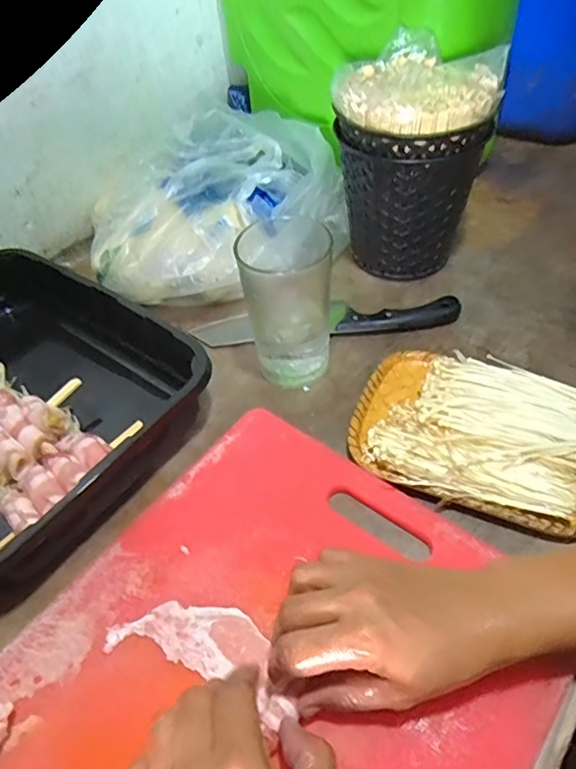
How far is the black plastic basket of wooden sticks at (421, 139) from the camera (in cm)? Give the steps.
Opposite edges: (403, 28), (403, 281)
Physical span ≈ 24.3 cm
Span in the image = 281 - 28 = 253 px
Focal length ≈ 550 px
Distance = focal length * physical span / span in the image = 550 * 24.3 / 253 = 52.8 cm
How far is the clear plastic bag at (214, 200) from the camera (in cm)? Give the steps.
Opposite edges: (94, 209), (347, 209)
Physical span ≈ 25.7 cm
Span in the image = 347 - 94 = 253 px
Distance = focal length * physical span / span in the image = 550 * 25.7 / 253 = 55.9 cm
